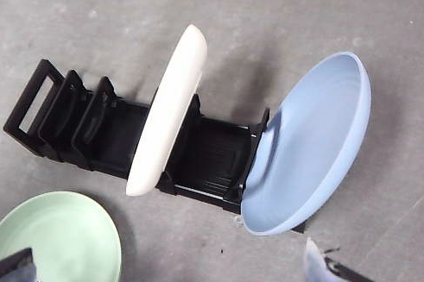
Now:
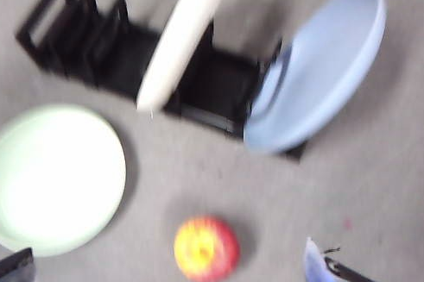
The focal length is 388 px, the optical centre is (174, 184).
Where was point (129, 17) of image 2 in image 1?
[117, 93]
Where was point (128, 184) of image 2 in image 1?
[126, 269]
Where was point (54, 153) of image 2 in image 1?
[52, 241]
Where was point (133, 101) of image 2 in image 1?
[125, 182]
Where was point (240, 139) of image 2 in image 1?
[238, 212]
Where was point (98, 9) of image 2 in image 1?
[86, 88]
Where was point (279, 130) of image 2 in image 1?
[276, 206]
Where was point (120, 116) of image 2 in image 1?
[115, 195]
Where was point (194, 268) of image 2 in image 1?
out of view
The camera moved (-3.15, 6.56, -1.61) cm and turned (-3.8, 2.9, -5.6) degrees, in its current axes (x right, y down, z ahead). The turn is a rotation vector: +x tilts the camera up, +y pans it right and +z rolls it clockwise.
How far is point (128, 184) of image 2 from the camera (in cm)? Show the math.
Match in image 1: (126, 269)
Lens distortion: small
Corrected for the turn = (126, 269) rotated by (3.8, -2.9, 5.6) degrees = (100, 237)
Disparity in y = 237 - 184 = 53 px
Pixels from centre = 237 - 184 = 53 px
Depth = (focal length * move down - pixels from centre * move ahead) / disparity = (388 * 6.56 - 53 * (-1.61)) / 53 = (2545.28 - (-85.33)) / 53 = 2630.61 / 53 = 49.6 cm
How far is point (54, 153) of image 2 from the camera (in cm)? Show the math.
Match in image 1: (52, 241)
Lens distortion: small
Corrected for the turn = (52, 241) rotated by (3.8, -2.9, 5.6) degrees = (27, 202)
Disparity in y = 202 - 153 = 49 px
Pixels from centre = 202 - 184 = 18 px
Depth = (focal length * move down - pixels from centre * move ahead) / disparity = (388 * 6.56 - 18 * (-1.61)) / 49 = (2545.28 - (-28.98)) / 49 = 2574.26 / 49 = 52.5 cm
